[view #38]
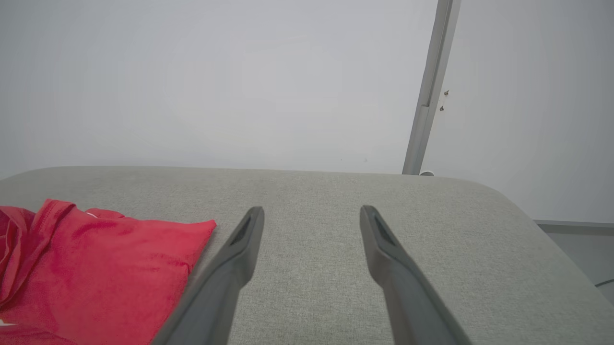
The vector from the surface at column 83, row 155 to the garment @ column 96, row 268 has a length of 74 cm.
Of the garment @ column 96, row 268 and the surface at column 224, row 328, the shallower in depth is the surface at column 224, row 328.
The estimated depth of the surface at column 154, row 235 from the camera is 26 cm.
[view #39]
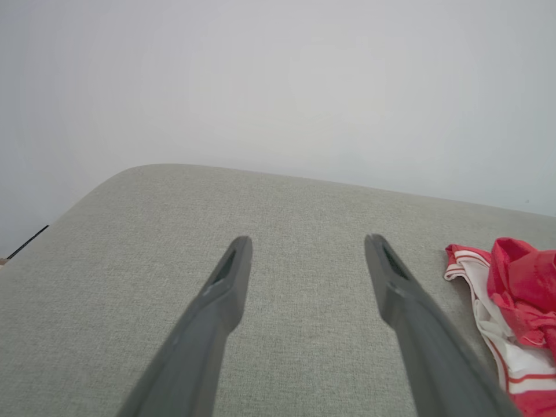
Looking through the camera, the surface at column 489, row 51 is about 50 cm away.
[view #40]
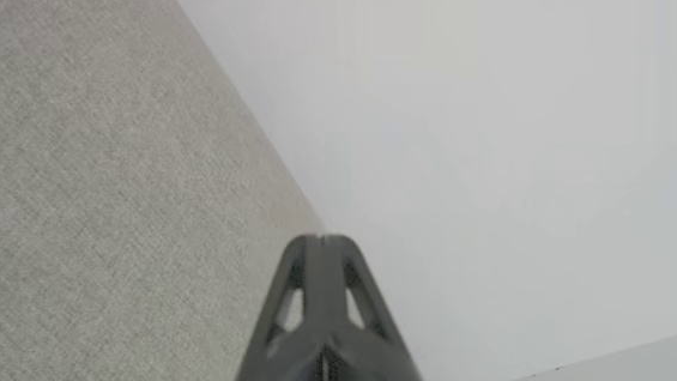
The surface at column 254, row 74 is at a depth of 64 cm.
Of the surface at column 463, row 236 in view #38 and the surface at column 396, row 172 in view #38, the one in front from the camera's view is the surface at column 463, row 236 in view #38.
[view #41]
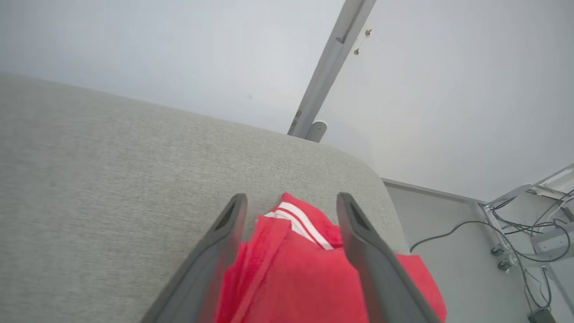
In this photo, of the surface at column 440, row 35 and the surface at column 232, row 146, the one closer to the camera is the surface at column 232, row 146.
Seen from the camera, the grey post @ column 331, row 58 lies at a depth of 48 cm.
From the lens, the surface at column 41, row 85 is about 28 cm away.
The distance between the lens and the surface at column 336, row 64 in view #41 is 50 cm.
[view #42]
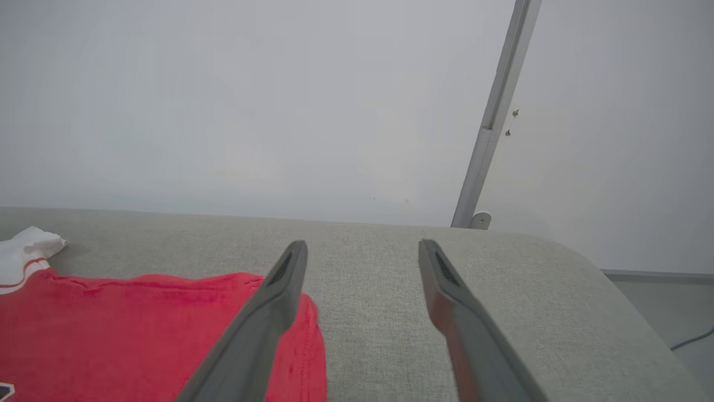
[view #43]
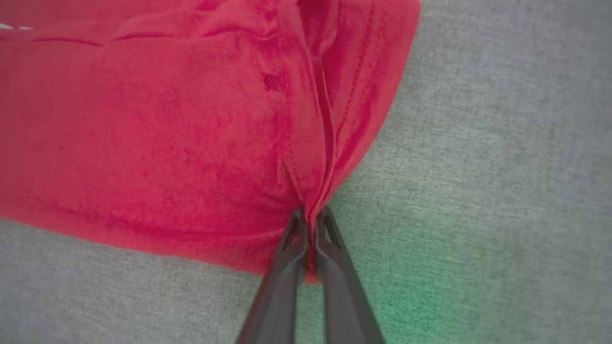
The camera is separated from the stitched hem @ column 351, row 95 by 9 cm.
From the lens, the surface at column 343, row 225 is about 10 cm away.
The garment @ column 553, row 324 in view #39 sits 19 cm from the camera.
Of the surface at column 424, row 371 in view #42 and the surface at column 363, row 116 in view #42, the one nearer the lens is the surface at column 424, row 371 in view #42.
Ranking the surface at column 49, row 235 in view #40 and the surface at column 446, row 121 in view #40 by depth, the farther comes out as the surface at column 446, row 121 in view #40.
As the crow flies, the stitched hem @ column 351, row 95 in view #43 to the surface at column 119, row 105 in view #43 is 10 cm.
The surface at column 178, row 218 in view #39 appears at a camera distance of 37 cm.
